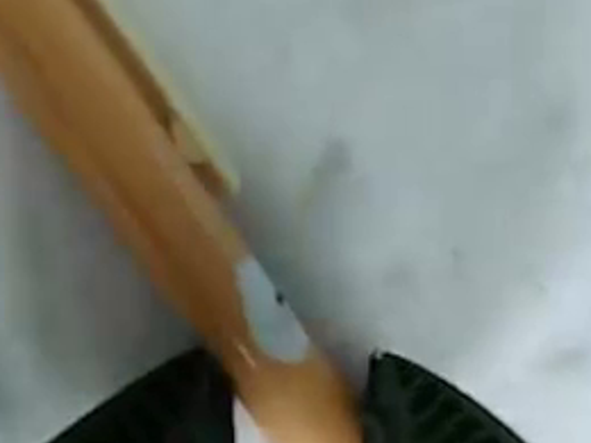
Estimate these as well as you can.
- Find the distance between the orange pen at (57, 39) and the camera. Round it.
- Depth: 0.13 meters.
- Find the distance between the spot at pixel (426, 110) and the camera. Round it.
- Depth: 0.14 meters.
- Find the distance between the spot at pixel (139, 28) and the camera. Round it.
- Depth: 0.13 meters.
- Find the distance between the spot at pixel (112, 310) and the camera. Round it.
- Depth: 0.15 meters.
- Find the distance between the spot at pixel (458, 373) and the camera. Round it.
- Depth: 0.16 meters.
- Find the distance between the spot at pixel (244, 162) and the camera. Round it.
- Depth: 0.14 meters.
